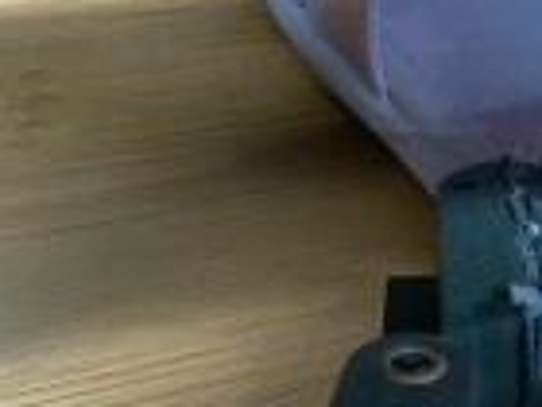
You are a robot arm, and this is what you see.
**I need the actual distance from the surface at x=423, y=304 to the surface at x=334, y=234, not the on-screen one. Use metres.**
0.044

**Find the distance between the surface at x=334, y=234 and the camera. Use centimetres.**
13.0

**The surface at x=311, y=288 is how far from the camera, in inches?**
4.8

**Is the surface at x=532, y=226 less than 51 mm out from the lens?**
no

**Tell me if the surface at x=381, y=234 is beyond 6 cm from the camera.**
yes

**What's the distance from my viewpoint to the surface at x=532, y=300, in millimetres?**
77

